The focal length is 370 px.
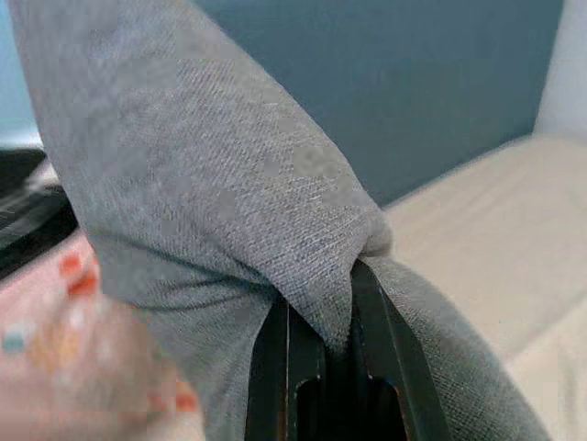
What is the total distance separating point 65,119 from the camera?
0.431ft

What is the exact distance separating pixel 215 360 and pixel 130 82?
0.297ft

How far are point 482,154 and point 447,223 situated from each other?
268mm

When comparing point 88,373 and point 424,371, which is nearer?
point 424,371

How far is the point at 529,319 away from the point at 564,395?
0.371 feet

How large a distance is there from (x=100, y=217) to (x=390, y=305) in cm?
9.7

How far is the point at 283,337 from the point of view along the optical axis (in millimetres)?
72

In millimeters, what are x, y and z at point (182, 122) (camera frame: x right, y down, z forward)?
(-30, -25, 101)

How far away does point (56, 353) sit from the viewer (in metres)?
0.42

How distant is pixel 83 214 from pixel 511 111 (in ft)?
3.23

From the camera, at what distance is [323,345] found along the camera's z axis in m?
0.07

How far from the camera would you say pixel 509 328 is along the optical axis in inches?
20.93

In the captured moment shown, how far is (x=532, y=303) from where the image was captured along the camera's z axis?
1.819 feet

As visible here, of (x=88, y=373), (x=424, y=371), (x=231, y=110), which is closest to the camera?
(x=424, y=371)

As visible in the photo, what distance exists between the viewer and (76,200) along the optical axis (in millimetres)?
131

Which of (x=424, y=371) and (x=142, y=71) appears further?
(x=142, y=71)

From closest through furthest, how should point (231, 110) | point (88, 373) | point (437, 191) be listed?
point (231, 110) → point (88, 373) → point (437, 191)

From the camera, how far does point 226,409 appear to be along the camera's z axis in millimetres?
112

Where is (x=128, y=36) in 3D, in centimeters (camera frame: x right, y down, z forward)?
(-5.5, -6.0, 12.4)

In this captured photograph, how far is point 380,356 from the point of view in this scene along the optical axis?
0.07 meters

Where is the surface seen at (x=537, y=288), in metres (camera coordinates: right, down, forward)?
(0.377, 0.112, 0.572)

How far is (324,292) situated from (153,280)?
0.07m

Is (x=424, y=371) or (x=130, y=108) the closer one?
(x=424, y=371)
